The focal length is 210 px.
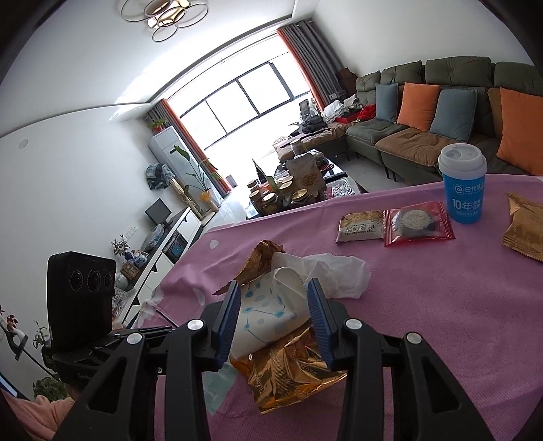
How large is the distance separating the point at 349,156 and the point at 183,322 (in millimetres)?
2392

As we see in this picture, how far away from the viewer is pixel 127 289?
1595 millimetres

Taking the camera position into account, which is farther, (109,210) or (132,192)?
(132,192)

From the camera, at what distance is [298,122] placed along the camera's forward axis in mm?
3152

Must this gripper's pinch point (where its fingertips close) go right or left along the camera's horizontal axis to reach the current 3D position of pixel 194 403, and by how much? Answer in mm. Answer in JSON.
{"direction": "left", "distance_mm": 23}

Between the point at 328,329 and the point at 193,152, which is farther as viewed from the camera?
the point at 193,152

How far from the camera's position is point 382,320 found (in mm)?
146

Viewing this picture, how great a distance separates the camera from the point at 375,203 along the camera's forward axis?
0.838 feet

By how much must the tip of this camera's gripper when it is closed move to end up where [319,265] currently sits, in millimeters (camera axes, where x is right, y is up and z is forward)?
(40, 9, 52)

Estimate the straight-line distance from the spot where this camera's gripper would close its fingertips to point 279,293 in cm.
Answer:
4.4

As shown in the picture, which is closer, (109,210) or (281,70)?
(109,210)

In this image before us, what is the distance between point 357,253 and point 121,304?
2036 mm

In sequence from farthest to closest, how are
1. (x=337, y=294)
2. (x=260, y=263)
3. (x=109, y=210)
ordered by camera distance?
(x=109, y=210), (x=260, y=263), (x=337, y=294)

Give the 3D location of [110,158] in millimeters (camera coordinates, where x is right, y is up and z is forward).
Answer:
(-2254, 1052, 2076)

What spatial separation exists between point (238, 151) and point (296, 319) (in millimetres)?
4866

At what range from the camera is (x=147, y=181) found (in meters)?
2.710

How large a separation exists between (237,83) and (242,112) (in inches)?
28.83

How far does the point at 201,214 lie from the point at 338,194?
9.067 feet

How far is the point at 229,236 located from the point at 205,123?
187.47 inches

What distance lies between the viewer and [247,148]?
450.3 centimetres

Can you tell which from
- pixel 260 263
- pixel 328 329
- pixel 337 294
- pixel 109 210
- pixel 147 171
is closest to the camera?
pixel 328 329

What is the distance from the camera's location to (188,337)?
0.224 ft

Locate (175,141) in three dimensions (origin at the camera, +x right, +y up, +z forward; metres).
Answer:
(-1.648, 1.575, 2.984)

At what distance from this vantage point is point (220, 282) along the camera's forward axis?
306 millimetres

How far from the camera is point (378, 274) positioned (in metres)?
0.181

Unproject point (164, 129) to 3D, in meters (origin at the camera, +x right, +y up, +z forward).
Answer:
(-1.895, 1.832, 2.914)

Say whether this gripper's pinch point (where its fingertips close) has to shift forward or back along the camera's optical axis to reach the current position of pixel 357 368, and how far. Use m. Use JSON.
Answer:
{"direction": "back", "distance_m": 0.077}
